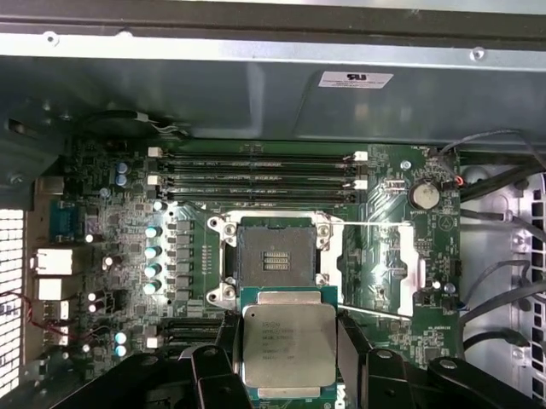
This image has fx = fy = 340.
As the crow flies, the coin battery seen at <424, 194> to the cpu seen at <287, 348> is 16.9 cm.
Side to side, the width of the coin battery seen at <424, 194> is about 2.3 cm.
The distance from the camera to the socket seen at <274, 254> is 25.4 cm.
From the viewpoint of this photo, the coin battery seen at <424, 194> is 25.7 cm away.
